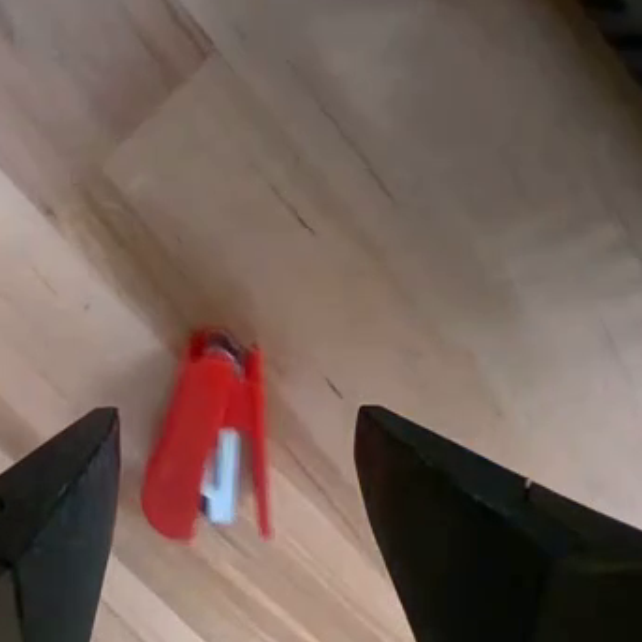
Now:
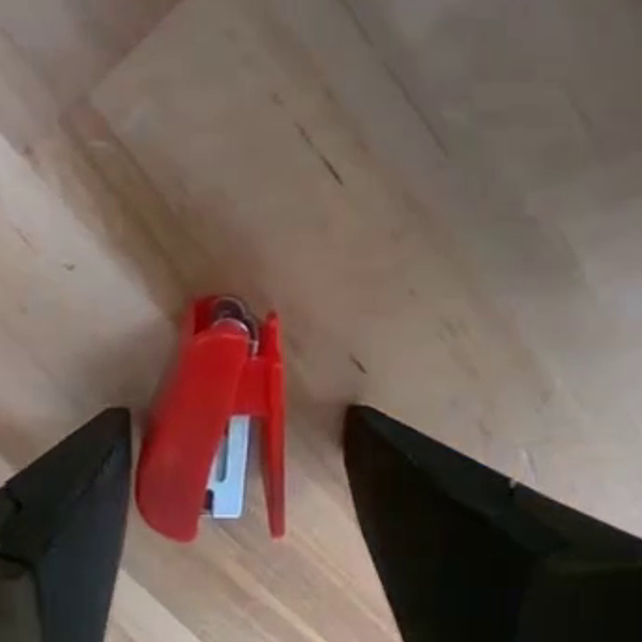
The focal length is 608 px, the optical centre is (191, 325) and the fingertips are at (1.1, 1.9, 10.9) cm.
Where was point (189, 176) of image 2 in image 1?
[187, 231]
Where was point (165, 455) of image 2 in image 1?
[166, 466]
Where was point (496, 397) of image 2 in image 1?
[454, 414]
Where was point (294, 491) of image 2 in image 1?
[280, 497]
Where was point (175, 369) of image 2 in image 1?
[174, 393]
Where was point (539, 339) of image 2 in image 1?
[490, 363]
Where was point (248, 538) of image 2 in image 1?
[240, 540]
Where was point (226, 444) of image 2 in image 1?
[218, 456]
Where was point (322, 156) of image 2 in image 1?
[296, 213]
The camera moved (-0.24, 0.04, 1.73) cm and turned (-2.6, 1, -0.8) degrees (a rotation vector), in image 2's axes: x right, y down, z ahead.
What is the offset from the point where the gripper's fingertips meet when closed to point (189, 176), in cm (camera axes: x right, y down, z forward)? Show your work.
Same point in image 1: (187, 231)
Lens distortion: small
Corrected for the turn = (187, 231) rotated by (2.6, -1, 0.8) degrees = (178, 202)
Disparity in y = 202 - 176 = 26 px
Pixels from centre = 202 - 325 = -123 px
Depth = (focal length * move down - pixels from centre * move ahead) / disparity = (608 * 0.04 - (-123) * 1.73) / 26 = (24.32 - (-212.79)) / 26 = 237.11 / 26 = 9.1 cm
Right of the camera = (x - centre x) * depth / focal length = (189 - 191) * 9.1 / 608 = 0.0 cm
Down from the camera = (y - centre y) * depth / focal length = (176 - 325) * 9.1 / 608 = -2.2 cm
Offset = (right, down, depth) - fingertips = (0.0, -2.2, 9.1) - (1.1, 1.9, 10.9) = (-1.1, -4.1, -1.8) cm
Between the fingers? no
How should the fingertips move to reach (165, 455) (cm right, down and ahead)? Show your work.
Same point in image 1: (166, 466)
Lens distortion: small
Corrected for the turn = (166, 466) rotated by (2.6, -1, 0.8) degrees = (154, 437)
Disparity in y = 437 - 455 = -18 px
Pixels from centre = 437 - 325 = 112 px
Depth = (focal length * move down - pixels from centre * move ahead) / disparity = (608 * 0.04 - 112 * 1.73) / (-18) = (24.32 - 193.76) / (-18) = -169.44 / (-18) = 9.4 cm
Right of the camera = (x - centre x) * depth / focal length = (165 - 191) * 9.4 / 608 = -0.4 cm
Down from the camera = (y - centre y) * depth / focal length = (455 - 325) * 9.4 / 608 = 2.0 cm
Offset = (right, down, depth) - fingertips = (-0.4, 2.0, 9.4) - (1.1, 1.9, 10.9) = (-1.5, 0.1, -1.5) cm
Between the fingers? yes
